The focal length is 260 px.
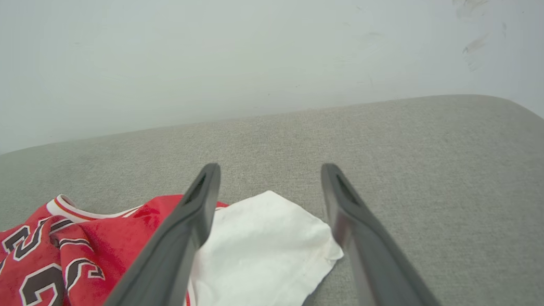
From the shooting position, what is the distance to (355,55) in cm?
54.1

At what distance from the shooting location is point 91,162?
1.321 feet

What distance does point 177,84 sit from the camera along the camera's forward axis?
1.973ft

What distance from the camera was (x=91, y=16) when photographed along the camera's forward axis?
52.6cm

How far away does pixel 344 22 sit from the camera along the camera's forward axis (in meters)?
0.506

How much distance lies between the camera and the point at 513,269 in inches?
7.29

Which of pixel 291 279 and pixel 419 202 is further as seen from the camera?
pixel 419 202

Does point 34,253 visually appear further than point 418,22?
No

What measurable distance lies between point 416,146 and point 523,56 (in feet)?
1.482

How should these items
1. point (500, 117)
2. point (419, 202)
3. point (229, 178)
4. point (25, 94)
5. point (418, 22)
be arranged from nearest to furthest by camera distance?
point (419, 202) < point (229, 178) < point (500, 117) < point (418, 22) < point (25, 94)

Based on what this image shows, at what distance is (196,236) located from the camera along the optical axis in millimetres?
80

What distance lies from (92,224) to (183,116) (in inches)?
17.52

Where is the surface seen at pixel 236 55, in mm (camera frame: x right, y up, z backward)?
(-77, 214, -554)

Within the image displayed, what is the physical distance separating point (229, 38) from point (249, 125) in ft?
0.749

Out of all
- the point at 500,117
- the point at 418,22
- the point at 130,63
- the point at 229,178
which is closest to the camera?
the point at 229,178

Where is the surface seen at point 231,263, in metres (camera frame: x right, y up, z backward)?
(-0.031, -0.084, -0.192)

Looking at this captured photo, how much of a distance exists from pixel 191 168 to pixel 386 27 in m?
0.463

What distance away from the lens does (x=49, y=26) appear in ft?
1.779

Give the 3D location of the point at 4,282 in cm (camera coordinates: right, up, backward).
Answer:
(-22.1, -10.7, -19.0)

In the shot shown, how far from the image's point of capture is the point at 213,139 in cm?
40.0

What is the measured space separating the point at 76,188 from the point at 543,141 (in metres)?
0.610

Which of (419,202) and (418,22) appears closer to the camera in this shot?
(419,202)

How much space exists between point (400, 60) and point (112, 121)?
2.386 feet
